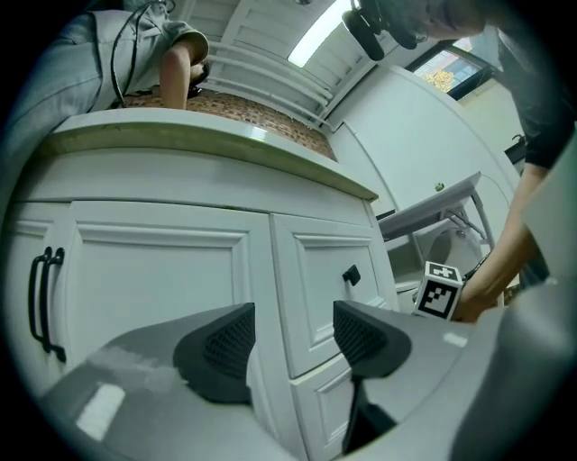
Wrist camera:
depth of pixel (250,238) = 16.2 cm.
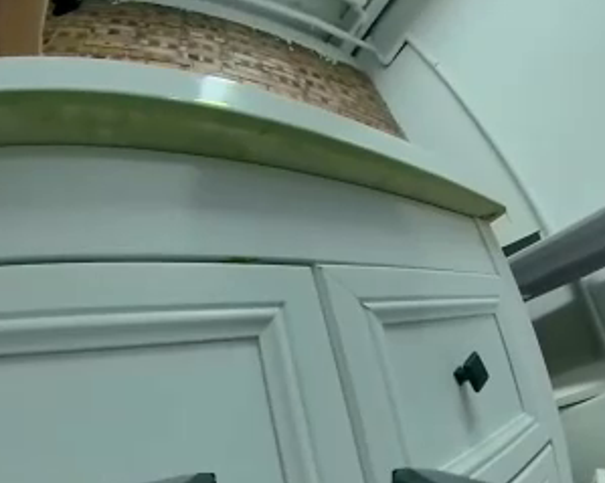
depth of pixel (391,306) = 23.1 cm.
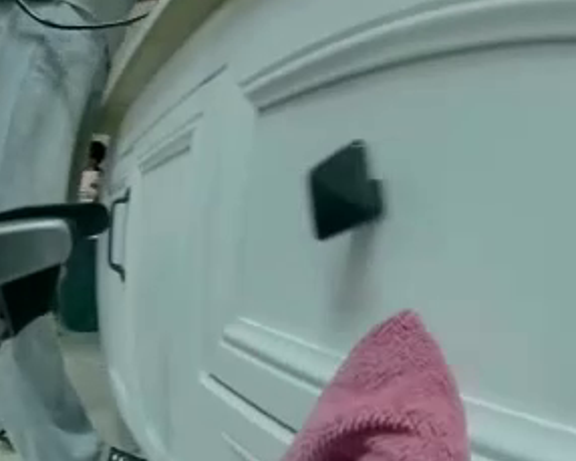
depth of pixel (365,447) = 6.9 cm.
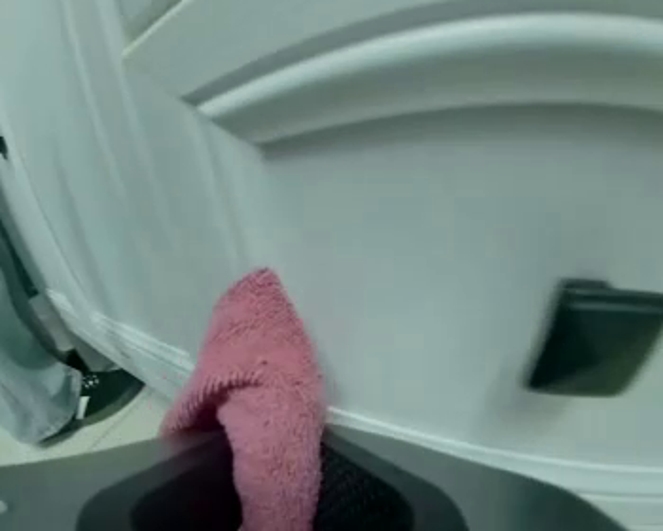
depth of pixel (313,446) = 8.1 cm.
